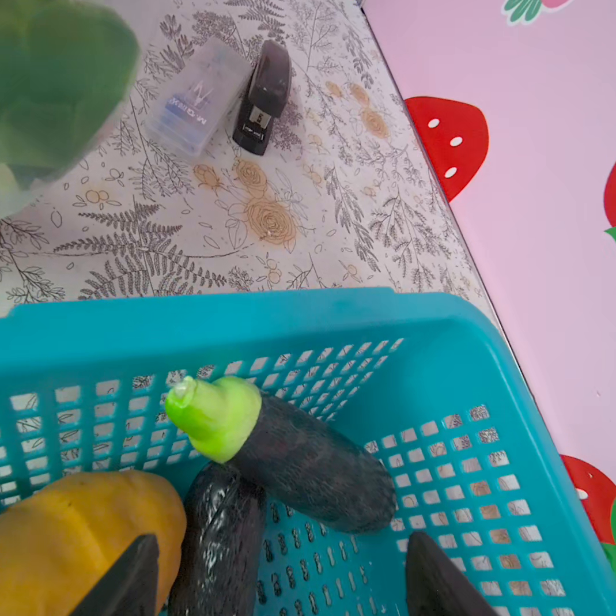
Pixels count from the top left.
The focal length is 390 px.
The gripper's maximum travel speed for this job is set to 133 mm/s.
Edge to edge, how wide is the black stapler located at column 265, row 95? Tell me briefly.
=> 32 mm, roughly.
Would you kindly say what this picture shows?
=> It shows a teal plastic basket holding what look like toy or model vegetables, with a stapler and a small clear plastic case on the patterned surface behind it.
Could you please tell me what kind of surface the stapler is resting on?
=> A pale surface with a floral and fern print.
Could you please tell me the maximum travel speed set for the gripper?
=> The gripper's maximum travel speed is set to 133 mm/s.
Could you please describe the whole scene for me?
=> A teal basket with slotted sides holds a dark, eggplant-like item with a bright green top, another dark shiny item and a rounded yellow-orange one. Behind it, a small black stapler and a clear plastic case lie on a surface printed with flowers and ferns, and a blurry green item is at the upper left. To the right is a pink area decorated with red strawberry shapes, and dark gripper tips show at the bottom edge.
